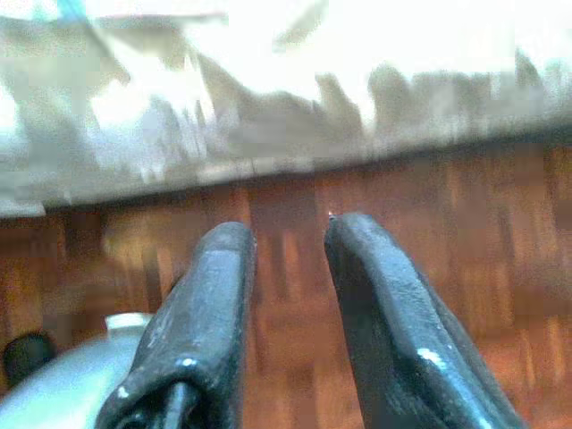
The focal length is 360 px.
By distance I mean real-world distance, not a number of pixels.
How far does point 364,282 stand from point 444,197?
75.7 centimetres

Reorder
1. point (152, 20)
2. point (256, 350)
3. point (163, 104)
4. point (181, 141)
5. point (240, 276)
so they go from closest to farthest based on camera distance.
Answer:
1. point (240, 276)
2. point (152, 20)
3. point (163, 104)
4. point (181, 141)
5. point (256, 350)

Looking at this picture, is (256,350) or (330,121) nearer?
(330,121)

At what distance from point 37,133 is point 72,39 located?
4.28 inches

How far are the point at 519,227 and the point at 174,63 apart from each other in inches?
31.73

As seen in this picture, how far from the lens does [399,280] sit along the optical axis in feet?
0.212

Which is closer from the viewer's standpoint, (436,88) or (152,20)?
(152,20)

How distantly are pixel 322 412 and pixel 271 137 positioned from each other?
587 millimetres

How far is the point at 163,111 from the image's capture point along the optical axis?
1.066ft

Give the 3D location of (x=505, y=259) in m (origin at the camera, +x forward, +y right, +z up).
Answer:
(0.766, 0.489, -0.108)

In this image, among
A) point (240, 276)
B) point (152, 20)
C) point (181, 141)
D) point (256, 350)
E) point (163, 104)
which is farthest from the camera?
point (256, 350)

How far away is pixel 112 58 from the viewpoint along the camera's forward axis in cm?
26.8

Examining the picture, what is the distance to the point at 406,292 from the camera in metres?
0.062

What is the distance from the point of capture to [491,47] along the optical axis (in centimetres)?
34.5

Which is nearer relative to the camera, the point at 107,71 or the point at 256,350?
the point at 107,71

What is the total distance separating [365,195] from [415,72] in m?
0.391

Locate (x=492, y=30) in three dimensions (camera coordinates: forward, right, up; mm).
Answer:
(332, 200, 169)

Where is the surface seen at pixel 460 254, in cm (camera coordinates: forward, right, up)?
(74.8, 38.1, -9.3)

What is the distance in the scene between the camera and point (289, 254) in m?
0.699

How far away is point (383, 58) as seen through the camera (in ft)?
1.057

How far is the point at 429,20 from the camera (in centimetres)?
31.1

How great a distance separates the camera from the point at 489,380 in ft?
0.183

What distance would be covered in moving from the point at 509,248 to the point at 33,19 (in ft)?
2.884
